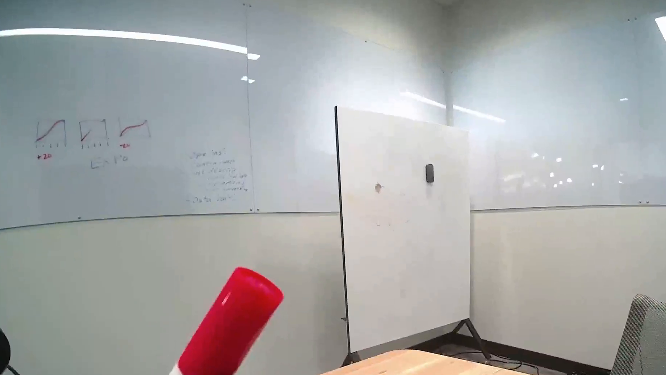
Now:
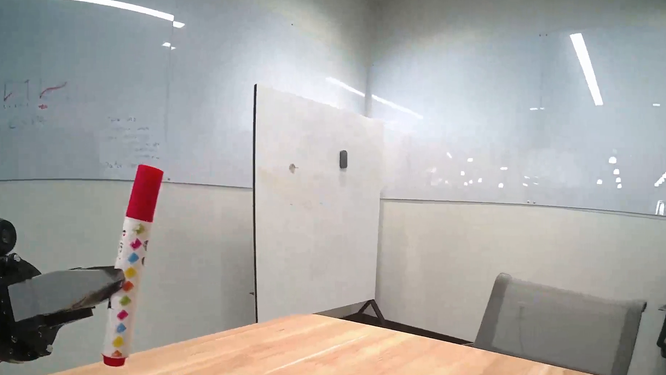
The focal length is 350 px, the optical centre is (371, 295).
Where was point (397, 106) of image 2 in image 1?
[479, 113]
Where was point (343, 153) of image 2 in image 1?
[428, 166]
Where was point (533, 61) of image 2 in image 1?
[625, 49]
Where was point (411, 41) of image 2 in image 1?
[488, 43]
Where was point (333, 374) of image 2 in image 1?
out of view
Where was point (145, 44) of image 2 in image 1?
[222, 77]
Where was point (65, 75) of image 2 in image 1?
[143, 112]
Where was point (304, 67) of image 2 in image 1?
[381, 84]
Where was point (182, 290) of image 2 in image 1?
[275, 318]
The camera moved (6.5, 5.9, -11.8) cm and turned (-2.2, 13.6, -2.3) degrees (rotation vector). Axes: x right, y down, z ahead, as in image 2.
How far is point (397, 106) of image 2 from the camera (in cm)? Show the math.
Same point in image 1: (479, 113)
Lens distortion: small
Without the rotation = (479, 113) rotated by (2.2, -13.6, 2.3) degrees = (401, 107)
Shift in x = 401 - 397 = 4 px, too small to triangulate
Depth by eye ~ 289.2 cm
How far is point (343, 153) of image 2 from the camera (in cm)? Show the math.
Same point in image 1: (428, 166)
Lens distortion: small
Without the rotation = (428, 166) rotated by (2.2, -13.6, 2.3) degrees = (350, 153)
Shift in x = 350 - 343 = 7 px, too small to triangulate
Depth by eye ~ 251.1 cm
